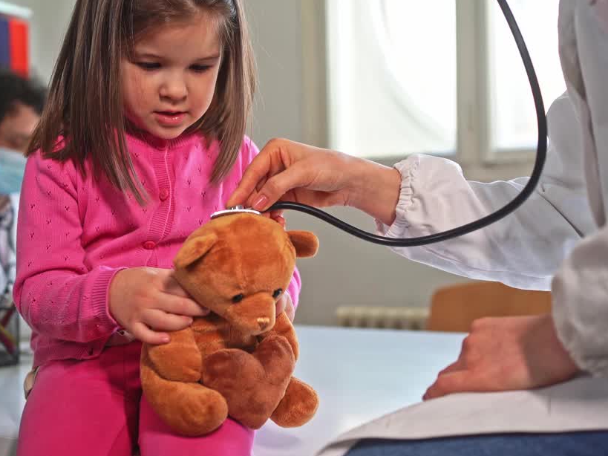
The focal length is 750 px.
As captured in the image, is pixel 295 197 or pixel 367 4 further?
pixel 367 4

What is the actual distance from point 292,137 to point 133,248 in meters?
2.24

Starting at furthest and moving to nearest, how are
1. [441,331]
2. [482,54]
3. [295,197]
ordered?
1. [482,54]
2. [441,331]
3. [295,197]

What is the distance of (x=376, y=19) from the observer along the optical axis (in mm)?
3066

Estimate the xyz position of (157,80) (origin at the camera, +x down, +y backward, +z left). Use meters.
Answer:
(-0.18, -0.90, 0.18)

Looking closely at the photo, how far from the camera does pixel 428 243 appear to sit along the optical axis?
860mm

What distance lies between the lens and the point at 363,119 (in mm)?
3106

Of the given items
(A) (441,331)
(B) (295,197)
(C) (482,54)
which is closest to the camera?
(B) (295,197)

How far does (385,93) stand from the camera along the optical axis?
10.1ft

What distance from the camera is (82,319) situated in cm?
80

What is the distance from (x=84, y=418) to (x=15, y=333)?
709 millimetres

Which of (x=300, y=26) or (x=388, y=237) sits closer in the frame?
(x=388, y=237)

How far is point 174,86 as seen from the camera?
89cm

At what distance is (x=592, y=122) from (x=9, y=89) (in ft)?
6.82

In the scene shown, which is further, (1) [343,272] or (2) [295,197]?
(1) [343,272]

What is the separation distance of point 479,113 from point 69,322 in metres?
2.22

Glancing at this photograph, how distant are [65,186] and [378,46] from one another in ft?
7.66

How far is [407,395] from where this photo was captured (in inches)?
44.1

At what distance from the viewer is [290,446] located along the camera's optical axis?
0.86m

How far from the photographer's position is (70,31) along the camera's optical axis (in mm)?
969

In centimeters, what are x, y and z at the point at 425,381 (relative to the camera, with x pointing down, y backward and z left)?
(25, -122, -20)

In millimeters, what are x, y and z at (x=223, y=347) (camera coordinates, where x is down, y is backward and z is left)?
(119, -754, 81)

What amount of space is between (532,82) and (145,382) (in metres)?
0.49
